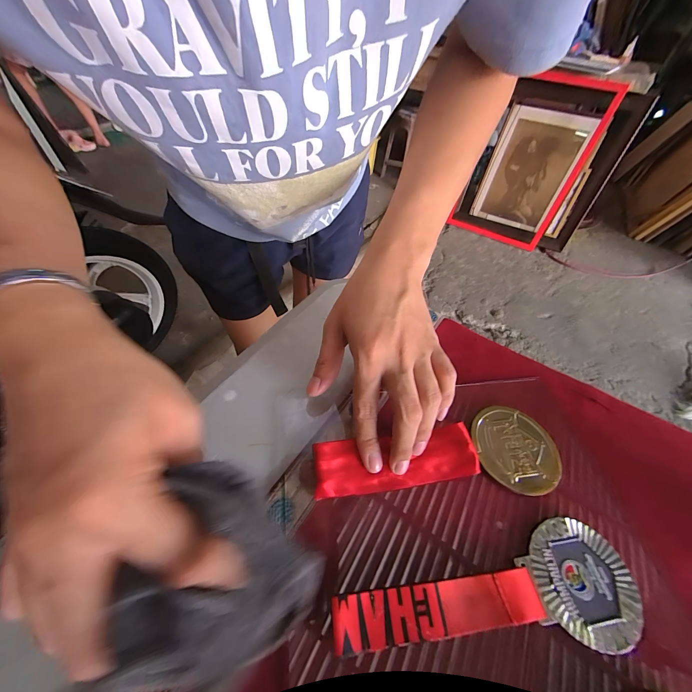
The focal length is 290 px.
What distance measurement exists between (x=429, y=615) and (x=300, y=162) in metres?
0.34

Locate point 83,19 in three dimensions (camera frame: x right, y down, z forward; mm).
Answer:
(-126, -157, 141)

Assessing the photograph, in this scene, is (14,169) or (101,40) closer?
(101,40)

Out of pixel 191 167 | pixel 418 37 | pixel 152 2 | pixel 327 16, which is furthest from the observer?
pixel 191 167

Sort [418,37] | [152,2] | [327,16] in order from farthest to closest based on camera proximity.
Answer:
[418,37] → [327,16] → [152,2]

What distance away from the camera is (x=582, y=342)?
1.41m

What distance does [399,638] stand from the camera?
16.6 cm

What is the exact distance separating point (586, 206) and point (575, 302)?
552mm

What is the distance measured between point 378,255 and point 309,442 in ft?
0.54

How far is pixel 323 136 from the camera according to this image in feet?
0.76

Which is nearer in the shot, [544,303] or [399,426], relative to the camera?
[399,426]

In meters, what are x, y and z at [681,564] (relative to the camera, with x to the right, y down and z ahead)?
(0.241, 0.157, 0.211)

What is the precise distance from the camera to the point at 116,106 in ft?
0.61

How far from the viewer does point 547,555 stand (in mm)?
201

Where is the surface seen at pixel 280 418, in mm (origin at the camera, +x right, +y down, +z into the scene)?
(-56, 62, 252)

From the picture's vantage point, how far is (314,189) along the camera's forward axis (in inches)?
11.92

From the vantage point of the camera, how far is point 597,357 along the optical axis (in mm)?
1346

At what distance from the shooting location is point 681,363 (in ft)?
4.26

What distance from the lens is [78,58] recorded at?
159mm

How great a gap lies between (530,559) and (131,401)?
261mm

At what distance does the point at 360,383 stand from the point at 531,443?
161mm

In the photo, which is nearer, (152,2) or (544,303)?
(152,2)

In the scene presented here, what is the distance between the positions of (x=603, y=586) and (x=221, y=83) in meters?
0.40
